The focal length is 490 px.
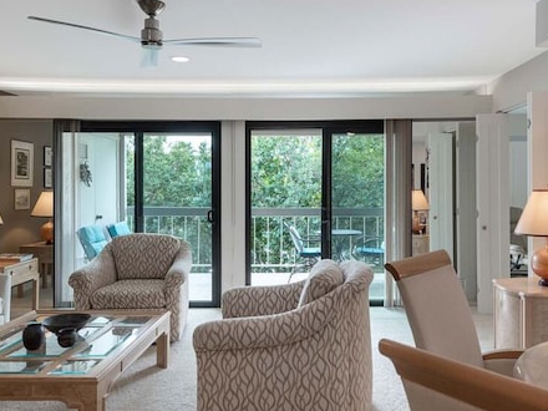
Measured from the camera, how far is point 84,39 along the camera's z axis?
3479 mm

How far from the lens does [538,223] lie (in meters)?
3.32

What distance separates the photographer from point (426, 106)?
511 centimetres

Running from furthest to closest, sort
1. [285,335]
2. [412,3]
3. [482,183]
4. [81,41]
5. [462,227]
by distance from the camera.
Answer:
[462,227], [482,183], [81,41], [412,3], [285,335]

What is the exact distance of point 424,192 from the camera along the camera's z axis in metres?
6.90

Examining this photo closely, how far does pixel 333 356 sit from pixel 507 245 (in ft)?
10.0

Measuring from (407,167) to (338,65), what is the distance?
4.89 ft

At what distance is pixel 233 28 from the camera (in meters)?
3.32

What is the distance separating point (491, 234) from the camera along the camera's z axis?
490 centimetres

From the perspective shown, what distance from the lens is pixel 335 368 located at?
2543 mm

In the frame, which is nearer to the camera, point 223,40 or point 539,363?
point 539,363

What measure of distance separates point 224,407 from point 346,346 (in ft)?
2.26

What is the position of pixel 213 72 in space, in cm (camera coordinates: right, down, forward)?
(-59, -128, 466)

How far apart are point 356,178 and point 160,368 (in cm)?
297

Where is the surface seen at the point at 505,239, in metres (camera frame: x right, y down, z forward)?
(2.19, 0.32, 4.89)

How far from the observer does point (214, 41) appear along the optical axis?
2862 millimetres

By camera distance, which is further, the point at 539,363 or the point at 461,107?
the point at 461,107

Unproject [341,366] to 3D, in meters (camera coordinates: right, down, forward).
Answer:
(0.34, 0.82, 2.56)

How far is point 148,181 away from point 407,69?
2844mm

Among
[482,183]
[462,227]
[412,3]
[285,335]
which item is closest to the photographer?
[285,335]

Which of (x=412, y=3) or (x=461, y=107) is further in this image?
(x=461, y=107)

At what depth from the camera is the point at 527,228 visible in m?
3.39

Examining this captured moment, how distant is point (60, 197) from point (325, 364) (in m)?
3.62
